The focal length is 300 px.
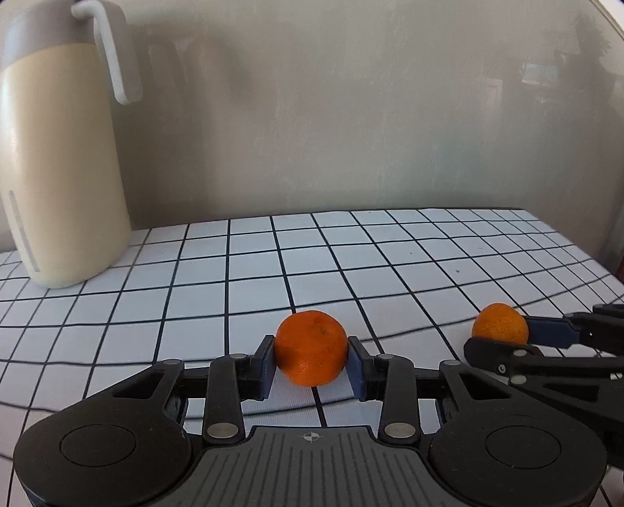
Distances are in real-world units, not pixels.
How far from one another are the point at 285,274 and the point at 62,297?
8.33 inches

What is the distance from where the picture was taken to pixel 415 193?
0.413 metres

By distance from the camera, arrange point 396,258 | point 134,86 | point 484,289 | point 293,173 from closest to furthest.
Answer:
1. point 134,86
2. point 484,289
3. point 396,258
4. point 293,173

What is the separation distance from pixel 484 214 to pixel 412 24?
0.286m

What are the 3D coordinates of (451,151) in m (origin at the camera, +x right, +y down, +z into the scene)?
(0.203, -0.151, 0.391)

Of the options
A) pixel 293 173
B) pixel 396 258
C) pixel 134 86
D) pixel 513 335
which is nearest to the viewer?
pixel 513 335

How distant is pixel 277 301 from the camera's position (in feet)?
0.721

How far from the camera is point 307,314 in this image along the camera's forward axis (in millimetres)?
143

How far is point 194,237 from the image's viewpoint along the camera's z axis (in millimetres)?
301

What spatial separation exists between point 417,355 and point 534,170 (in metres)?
0.486

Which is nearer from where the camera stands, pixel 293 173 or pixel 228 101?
pixel 228 101

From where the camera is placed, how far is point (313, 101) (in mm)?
325

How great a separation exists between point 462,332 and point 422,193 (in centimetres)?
26.8

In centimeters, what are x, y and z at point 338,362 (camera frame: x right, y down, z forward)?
(1.2, 4.9, 13.0)

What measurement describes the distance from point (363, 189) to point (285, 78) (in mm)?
176

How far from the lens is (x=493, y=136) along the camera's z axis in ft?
1.276

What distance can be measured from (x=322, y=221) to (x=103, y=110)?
10.25 inches

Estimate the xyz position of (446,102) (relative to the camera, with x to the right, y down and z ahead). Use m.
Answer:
(0.184, -0.211, 0.352)

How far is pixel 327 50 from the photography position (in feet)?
0.973

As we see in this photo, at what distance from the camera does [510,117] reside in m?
0.377

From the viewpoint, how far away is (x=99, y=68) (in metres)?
0.180
